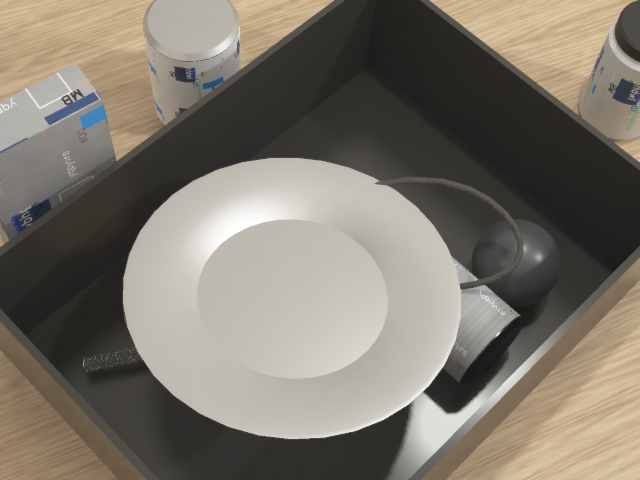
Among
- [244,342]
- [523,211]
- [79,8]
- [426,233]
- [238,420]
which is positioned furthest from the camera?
[79,8]

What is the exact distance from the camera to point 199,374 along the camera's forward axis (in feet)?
2.219

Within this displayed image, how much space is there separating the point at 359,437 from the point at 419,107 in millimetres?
301

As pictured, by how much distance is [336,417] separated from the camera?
663 mm

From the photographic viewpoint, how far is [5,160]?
67.9 cm

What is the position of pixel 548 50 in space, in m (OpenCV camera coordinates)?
(0.205, -0.170, 0.958)

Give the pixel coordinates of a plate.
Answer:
[292, 298]

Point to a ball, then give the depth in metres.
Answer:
(530, 267), 0.778 metres

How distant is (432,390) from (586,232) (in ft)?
0.608

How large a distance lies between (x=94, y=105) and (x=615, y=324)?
1.408 ft

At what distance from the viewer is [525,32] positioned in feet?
3.172

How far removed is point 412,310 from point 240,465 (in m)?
0.169

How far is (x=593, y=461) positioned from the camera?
77.6 cm

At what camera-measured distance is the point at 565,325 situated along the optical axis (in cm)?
69.5

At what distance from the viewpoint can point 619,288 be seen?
76.6cm

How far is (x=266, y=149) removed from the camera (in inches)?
35.03

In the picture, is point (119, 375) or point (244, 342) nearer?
point (244, 342)

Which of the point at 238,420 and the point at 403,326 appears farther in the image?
the point at 403,326

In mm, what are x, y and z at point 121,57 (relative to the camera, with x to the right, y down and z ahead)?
(-174, -160, 933)
